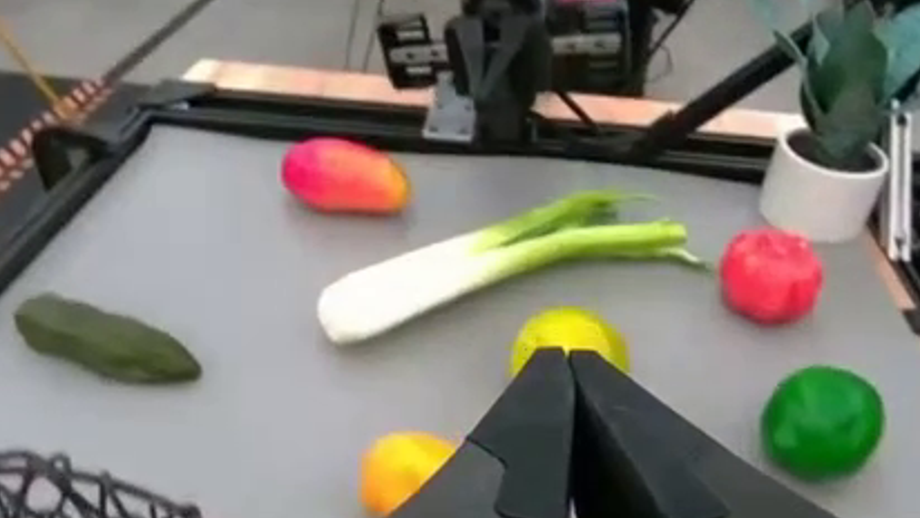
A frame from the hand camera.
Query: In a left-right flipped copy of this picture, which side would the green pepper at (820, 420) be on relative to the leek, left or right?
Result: left
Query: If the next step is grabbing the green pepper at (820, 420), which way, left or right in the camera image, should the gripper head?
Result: right
